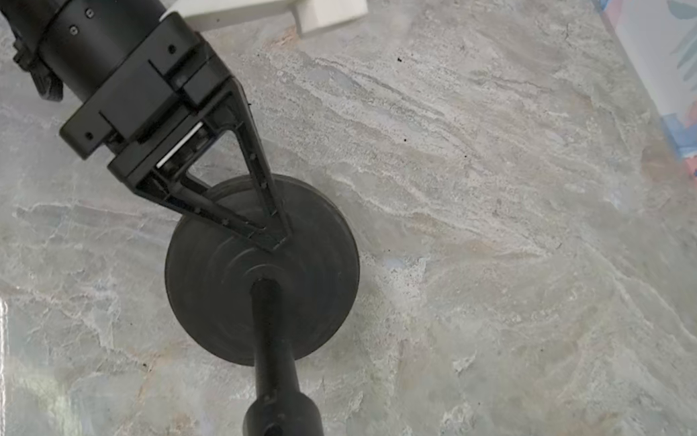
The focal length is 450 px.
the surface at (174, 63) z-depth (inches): 6.9
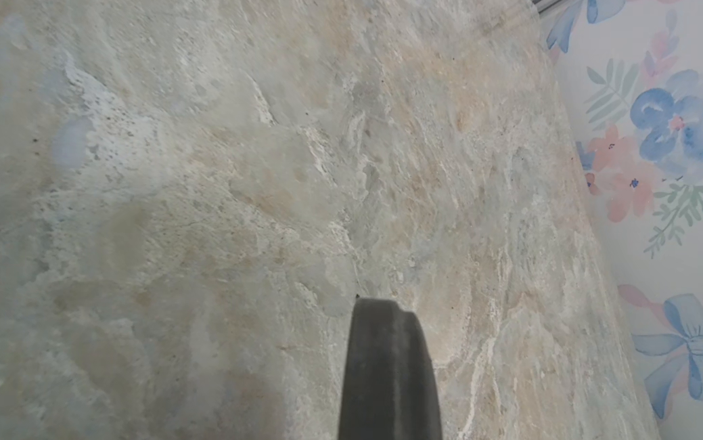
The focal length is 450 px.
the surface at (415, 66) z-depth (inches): 14.5
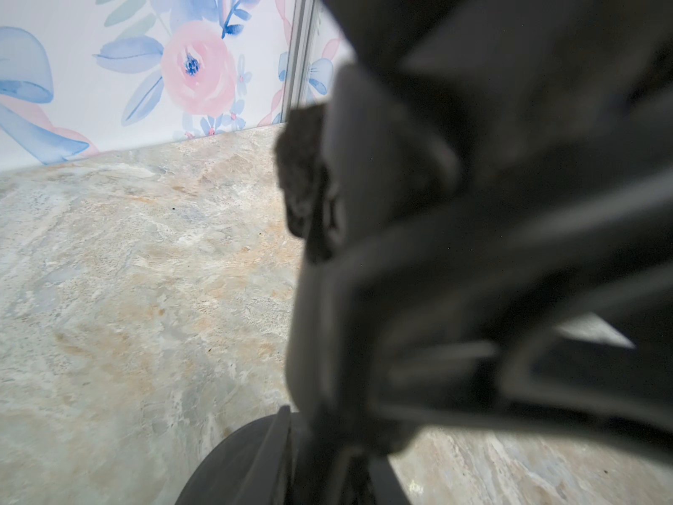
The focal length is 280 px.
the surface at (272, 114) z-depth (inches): 25.1
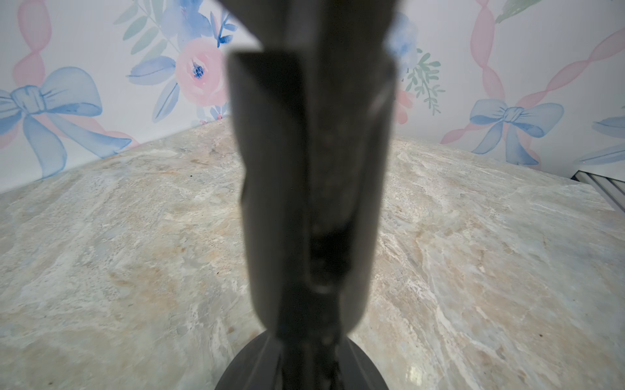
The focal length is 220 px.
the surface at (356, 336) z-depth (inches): 6.7
